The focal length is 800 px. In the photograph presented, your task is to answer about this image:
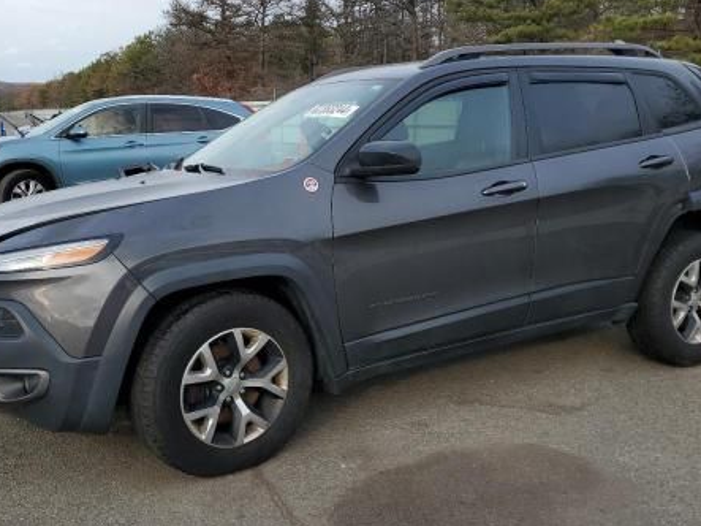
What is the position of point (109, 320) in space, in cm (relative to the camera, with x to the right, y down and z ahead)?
(-92, 22, 303)

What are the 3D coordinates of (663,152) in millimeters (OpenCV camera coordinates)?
(1739, -610, 4488)

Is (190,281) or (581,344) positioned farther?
(581,344)

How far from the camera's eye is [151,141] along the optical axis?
10738mm

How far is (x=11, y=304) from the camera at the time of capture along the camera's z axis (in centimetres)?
305

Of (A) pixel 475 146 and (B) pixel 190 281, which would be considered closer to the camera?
(B) pixel 190 281

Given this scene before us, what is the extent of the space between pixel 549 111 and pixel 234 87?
162 feet

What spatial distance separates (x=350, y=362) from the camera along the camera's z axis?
11.8ft

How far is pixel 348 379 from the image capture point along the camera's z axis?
3.63 m

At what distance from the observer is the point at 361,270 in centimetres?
354

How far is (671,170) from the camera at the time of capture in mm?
4483

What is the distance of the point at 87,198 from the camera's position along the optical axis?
3543mm

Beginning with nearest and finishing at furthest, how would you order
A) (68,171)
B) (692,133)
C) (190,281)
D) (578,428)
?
(190,281)
(578,428)
(692,133)
(68,171)

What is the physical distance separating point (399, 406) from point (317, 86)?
1.80 metres

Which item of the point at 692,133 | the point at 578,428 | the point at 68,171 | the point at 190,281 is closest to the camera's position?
the point at 190,281

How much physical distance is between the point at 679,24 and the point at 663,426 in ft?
82.5

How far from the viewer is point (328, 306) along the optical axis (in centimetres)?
348

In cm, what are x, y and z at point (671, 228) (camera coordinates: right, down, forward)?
(184, -19, 463)

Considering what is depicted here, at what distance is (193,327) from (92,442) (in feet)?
3.24

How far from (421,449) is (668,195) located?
2054 mm

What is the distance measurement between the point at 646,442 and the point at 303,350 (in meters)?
1.65

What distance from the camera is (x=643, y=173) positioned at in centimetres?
437
